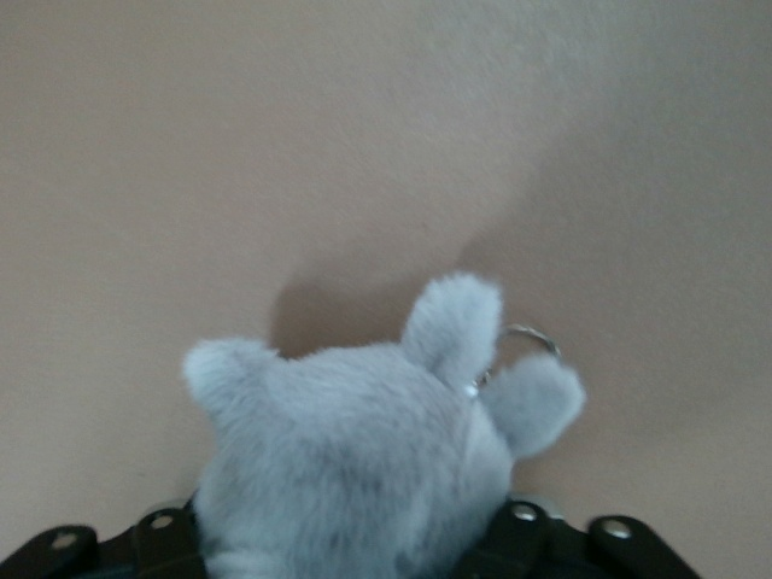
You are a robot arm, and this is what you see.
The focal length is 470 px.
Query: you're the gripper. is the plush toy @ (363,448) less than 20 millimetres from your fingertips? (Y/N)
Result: N
